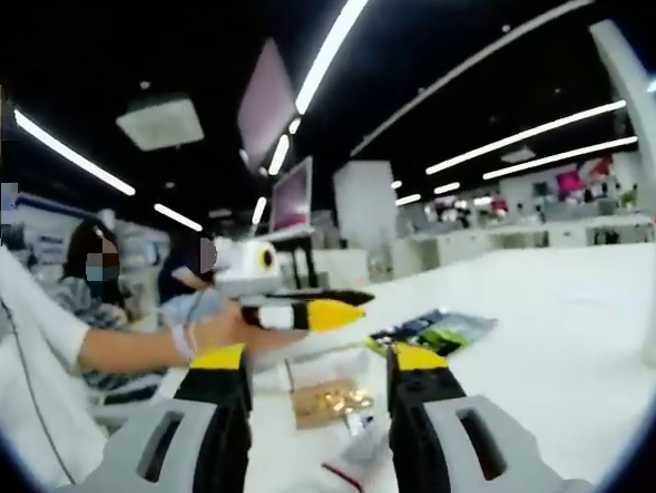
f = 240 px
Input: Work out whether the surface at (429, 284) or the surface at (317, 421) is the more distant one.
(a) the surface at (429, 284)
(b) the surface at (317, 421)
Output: (a)
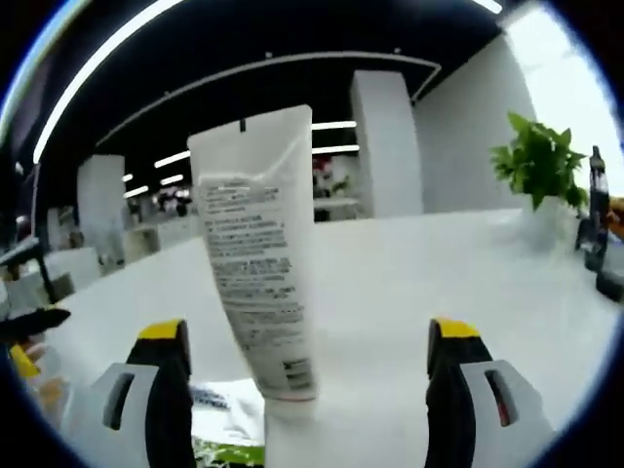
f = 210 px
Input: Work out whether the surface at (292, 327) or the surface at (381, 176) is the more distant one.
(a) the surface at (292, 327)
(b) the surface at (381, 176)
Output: (b)
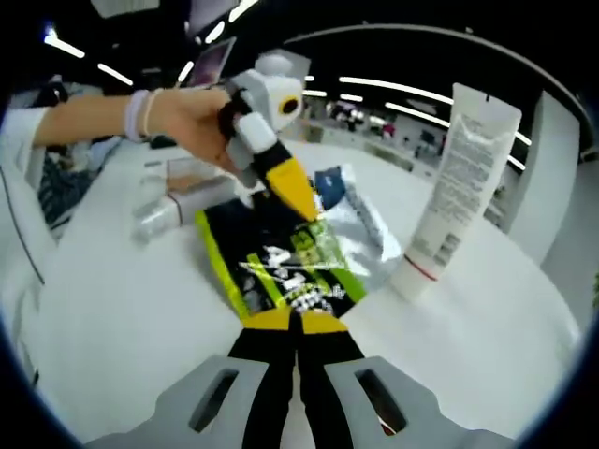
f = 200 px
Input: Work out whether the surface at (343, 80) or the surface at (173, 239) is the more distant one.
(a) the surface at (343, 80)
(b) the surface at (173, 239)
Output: (a)
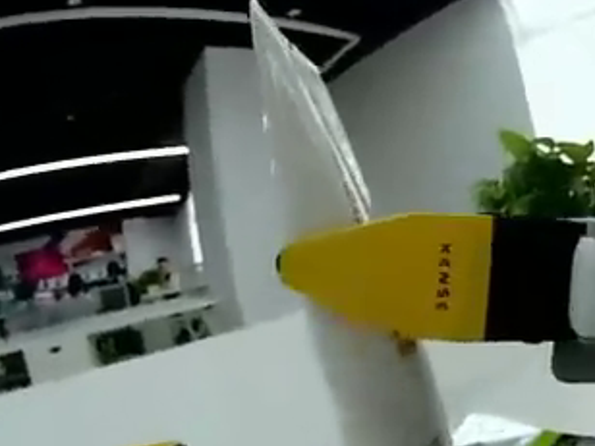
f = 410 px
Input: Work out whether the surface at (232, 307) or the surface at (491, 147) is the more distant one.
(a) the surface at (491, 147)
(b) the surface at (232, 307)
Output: (b)
